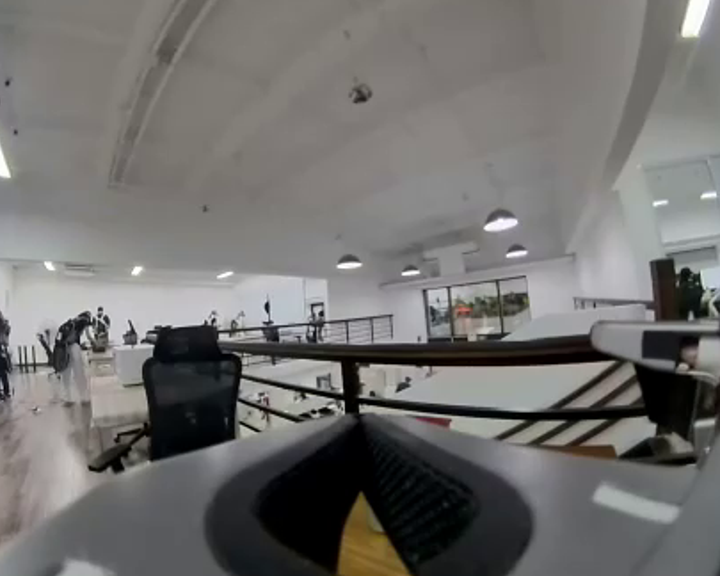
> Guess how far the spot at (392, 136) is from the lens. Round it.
3.2 meters
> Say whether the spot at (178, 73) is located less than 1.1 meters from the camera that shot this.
No
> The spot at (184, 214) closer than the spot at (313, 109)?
No
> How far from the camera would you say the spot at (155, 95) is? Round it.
1.8 meters
